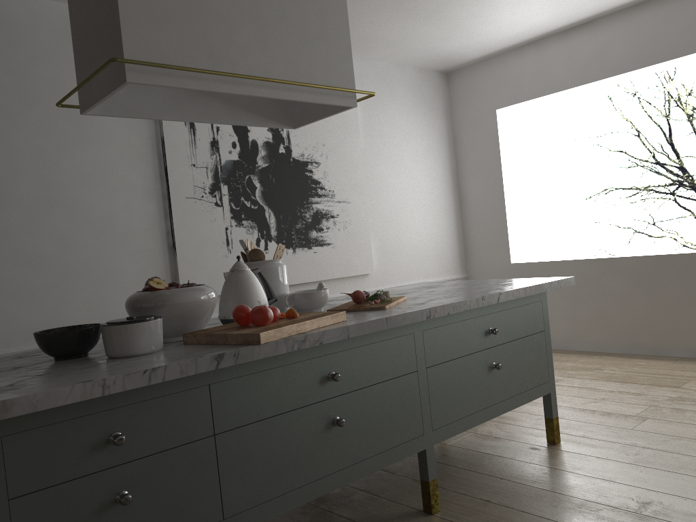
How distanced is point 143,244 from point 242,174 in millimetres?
777

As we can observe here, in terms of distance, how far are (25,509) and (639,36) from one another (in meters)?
4.33

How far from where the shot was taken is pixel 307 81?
2162mm

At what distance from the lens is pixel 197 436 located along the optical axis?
1514 millimetres

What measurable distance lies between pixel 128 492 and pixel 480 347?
4.52ft

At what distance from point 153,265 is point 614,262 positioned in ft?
10.3

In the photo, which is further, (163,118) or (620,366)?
(620,366)

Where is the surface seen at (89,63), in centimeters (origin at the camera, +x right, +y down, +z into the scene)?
(-83, -63, 192)

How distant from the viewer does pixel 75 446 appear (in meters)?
1.32

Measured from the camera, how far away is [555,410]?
8.65ft

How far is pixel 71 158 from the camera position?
10.3ft

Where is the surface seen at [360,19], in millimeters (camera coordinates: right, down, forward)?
(79, -1523, 3799)

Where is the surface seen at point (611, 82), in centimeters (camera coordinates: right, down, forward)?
(191, -129, 437)

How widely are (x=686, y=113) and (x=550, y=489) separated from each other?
3230 mm

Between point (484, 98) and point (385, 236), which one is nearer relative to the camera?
point (385, 236)

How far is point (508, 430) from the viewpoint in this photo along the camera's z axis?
288 centimetres

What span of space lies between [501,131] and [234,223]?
2465mm

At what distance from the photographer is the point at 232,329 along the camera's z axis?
1.68 meters

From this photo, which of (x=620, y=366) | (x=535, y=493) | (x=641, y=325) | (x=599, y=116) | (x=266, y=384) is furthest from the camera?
(x=599, y=116)

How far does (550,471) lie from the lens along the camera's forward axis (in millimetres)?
2348

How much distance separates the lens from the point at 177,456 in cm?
148

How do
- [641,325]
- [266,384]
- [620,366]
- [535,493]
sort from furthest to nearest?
[641,325] → [620,366] → [535,493] → [266,384]

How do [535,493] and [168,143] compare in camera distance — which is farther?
[168,143]
